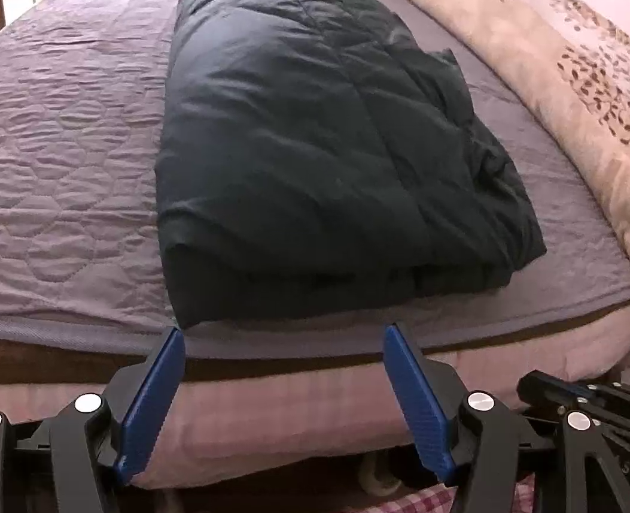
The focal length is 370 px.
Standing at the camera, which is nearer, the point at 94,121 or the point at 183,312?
the point at 183,312

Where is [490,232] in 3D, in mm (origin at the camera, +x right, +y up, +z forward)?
(110, 14, 208)

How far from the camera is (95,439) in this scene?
0.205 ft

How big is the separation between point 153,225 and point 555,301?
38.9 cm

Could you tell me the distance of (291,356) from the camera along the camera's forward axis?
0.23m

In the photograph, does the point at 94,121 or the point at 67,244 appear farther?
the point at 94,121

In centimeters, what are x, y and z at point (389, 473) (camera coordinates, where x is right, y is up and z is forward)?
(15.7, -43.3, 62.9)

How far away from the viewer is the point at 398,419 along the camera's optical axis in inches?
9.81

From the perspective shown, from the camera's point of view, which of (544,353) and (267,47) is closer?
(267,47)

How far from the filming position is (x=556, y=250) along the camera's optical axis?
377mm

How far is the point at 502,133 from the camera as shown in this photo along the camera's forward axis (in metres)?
0.50

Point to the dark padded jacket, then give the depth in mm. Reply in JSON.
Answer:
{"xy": [332, 146], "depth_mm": 184}

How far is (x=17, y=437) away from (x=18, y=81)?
47.8 centimetres

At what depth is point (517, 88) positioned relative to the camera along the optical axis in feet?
1.98

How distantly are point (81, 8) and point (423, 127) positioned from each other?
69.4 centimetres

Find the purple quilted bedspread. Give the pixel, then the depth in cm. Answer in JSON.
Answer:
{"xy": [9, 170], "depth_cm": 23.7}

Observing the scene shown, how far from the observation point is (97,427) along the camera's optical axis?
0.214 ft

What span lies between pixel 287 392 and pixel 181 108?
19.1 centimetres

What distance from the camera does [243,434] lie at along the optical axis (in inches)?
8.44

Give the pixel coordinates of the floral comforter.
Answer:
(607, 98)
